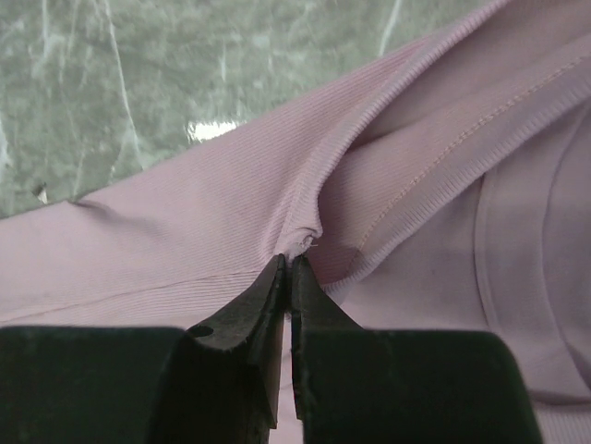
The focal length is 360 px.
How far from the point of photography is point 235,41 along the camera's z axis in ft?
0.562

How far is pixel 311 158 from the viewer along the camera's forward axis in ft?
0.521

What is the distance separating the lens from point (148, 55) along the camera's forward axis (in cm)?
18.9

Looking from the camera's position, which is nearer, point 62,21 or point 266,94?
point 266,94

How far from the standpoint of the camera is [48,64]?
21.3 centimetres

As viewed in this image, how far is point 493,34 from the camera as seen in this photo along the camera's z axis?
13.1 cm

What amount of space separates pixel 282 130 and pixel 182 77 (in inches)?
2.58

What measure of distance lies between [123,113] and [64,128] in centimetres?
4.8

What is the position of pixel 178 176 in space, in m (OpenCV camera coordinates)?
(-0.066, -0.023, 0.191)

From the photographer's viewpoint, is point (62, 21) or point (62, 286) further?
point (62, 286)

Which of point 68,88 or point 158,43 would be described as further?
point 68,88

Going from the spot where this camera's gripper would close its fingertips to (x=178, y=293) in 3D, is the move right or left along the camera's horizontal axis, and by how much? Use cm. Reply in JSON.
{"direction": "left", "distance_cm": 6.3}

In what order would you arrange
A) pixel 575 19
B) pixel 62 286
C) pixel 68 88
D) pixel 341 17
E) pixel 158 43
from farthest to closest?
pixel 62 286
pixel 68 88
pixel 158 43
pixel 341 17
pixel 575 19

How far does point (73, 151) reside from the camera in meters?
0.220

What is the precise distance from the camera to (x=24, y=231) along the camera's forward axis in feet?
0.805

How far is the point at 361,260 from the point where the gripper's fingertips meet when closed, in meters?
0.032

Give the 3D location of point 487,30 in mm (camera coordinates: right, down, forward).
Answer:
(67, -69, 131)

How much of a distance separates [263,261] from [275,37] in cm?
10.4

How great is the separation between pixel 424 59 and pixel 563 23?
49 millimetres

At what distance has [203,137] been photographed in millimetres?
187

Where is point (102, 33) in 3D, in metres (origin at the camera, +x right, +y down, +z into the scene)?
(-0.110, -0.102, 0.196)

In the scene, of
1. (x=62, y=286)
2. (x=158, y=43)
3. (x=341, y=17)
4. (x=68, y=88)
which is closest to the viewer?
(x=341, y=17)

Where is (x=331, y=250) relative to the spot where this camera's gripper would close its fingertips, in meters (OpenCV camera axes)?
(0.018, -0.005, 0.015)

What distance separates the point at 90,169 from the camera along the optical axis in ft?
0.717

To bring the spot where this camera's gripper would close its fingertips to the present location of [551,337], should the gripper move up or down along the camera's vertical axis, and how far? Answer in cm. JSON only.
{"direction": "down", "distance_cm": 2.8}

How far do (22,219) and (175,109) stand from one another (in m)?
0.145

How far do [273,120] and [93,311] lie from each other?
6.90 inches
